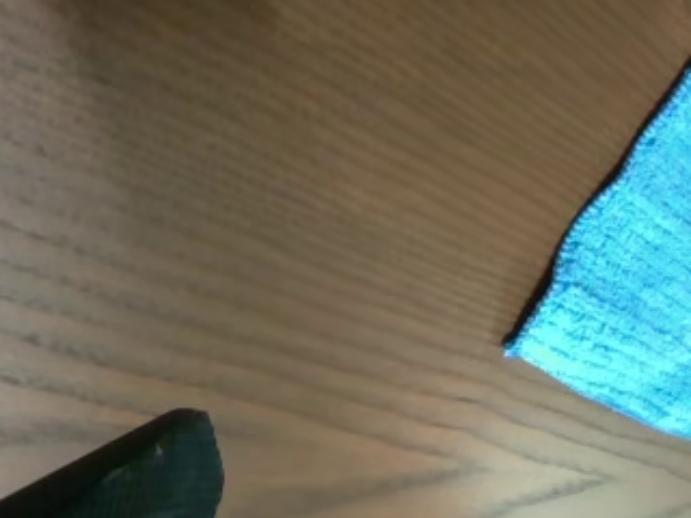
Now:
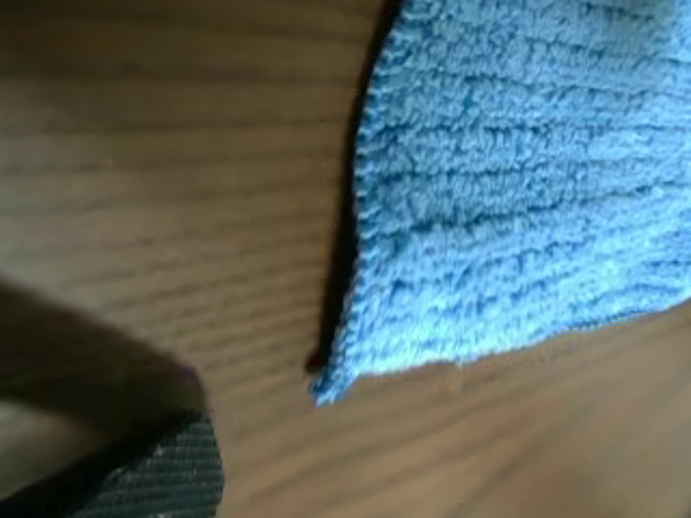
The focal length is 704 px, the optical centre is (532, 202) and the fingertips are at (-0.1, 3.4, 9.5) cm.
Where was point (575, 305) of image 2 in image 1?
[613, 387]
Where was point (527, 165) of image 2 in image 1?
[616, 284]
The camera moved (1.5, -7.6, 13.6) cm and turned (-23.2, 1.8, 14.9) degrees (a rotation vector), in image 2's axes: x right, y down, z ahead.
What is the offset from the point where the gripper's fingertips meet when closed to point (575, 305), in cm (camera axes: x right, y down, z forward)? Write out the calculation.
In image 1: (613, 387)
Lens distortion: small
Corrected for the turn = (613, 387) rotated by (23.2, -1.8, -14.9) degrees = (596, 76)
Shift in y = 76 - 305 = -229 px
Pixels from centre = 76 - 202 = -126 px
Depth = (focal length * move down - pixels from centre * move ahead) / shift = (704 * (-7.6) - (-126) * 13.6) / (-229) = (-5350.4 - (-1713.6)) / (-229) = -3636.8 / (-229) = 15.9 cm
Right of the camera = (x - centre x) * depth / focal length = (575 - 532) * 15.9 / 704 = 1.0 cm
Down from the camera = (y - centre y) * depth / focal length = (305 - 202) * 15.9 / 704 = 2.3 cm
Offset = (right, down, depth) - fingertips = (1.0, 2.3, 15.9) - (-0.1, 3.4, 9.5) = (1.1, -1.1, 6.4) cm
Between the fingers? no
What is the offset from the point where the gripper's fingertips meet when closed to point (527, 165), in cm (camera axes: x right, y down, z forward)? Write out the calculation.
In image 1: (616, 284)
Lens distortion: small
Corrected for the turn = (616, 284) rotated by (23.2, -1.8, -14.9) degrees = (577, -27)
Shift in y = -27 - 165 = -192 px
Pixels from centre = -27 - 202 = -229 px
Depth = (focal length * move down - pixels from centre * move ahead) / shift = (704 * (-7.6) - (-229) * 13.6) / (-192) = (-5350.4 - (-3114.4)) / (-192) = -2236 / (-192) = 11.6 cm
Right of the camera = (x - centre x) * depth / focal length = (527 - 532) * 11.6 / 704 = -0.1 cm
Down from the camera = (y - centre y) * depth / focal length = (165 - 202) * 11.6 / 704 = -0.6 cm
Offset = (right, down, depth) - fingertips = (-0.1, -0.6, 11.6) - (-0.1, 3.4, 9.5) = (0.0, -4.0, 2.1) cm
Between the fingers? no
